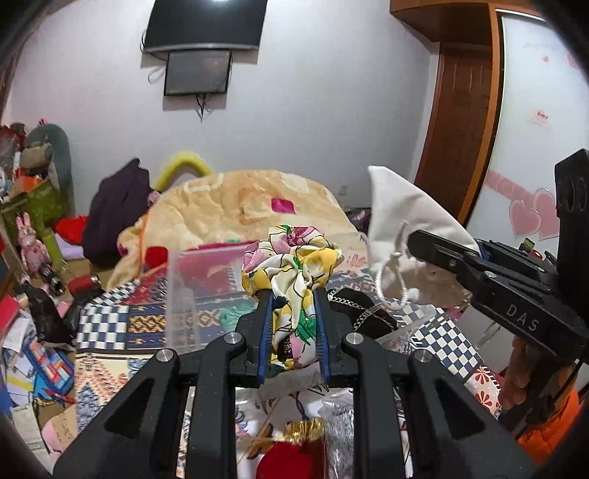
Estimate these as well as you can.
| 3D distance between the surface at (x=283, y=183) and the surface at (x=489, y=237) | 119.4 centimetres. |
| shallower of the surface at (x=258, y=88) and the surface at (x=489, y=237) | The surface at (x=489, y=237). |
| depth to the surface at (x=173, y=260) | 21.6 centimetres. |
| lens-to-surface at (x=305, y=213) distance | 78.6 centimetres. |
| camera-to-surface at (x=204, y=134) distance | 127.6 centimetres. |
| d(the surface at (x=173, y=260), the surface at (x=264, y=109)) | 142.5 centimetres. |
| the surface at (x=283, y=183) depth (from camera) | 83.4 centimetres. |
